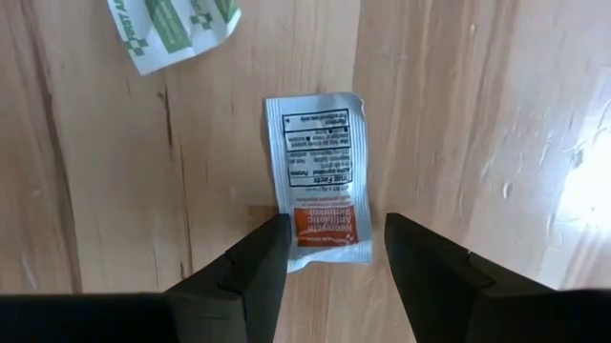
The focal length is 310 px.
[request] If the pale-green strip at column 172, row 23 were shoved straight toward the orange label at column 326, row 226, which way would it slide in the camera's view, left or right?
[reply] right
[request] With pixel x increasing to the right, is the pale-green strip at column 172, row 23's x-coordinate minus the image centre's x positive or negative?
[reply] negative
